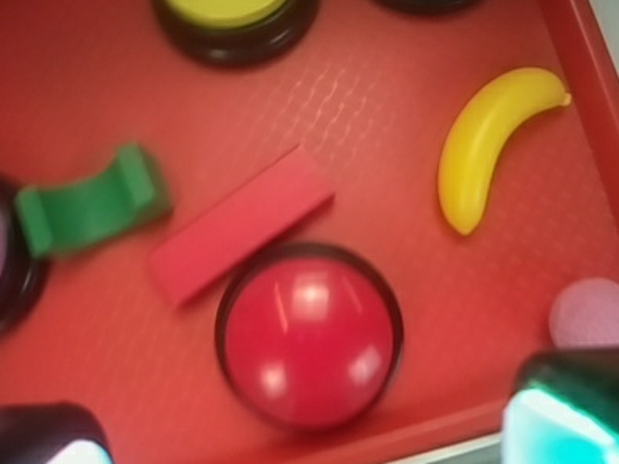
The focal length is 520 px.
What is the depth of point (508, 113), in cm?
23.9
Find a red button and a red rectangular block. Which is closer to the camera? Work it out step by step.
Red button: at (307, 334), depth ≈ 22.5 cm
Red rectangular block: at (242, 228), depth ≈ 24.8 cm
Depths: 22.5 < 24.8
Answer: red button
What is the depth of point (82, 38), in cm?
27.1
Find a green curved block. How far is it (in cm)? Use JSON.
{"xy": [86, 198], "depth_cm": 25.0}
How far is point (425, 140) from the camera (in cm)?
26.0
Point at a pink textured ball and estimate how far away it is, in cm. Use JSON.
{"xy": [599, 314], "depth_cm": 22.5}
